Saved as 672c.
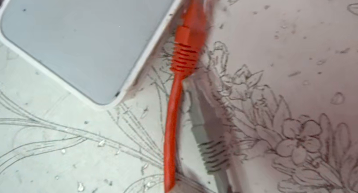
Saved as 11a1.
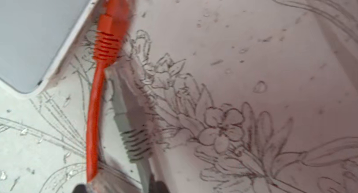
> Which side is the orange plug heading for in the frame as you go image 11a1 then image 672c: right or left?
Right
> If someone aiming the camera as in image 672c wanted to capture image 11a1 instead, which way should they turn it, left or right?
Right
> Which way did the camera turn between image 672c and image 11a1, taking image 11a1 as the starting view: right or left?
Left
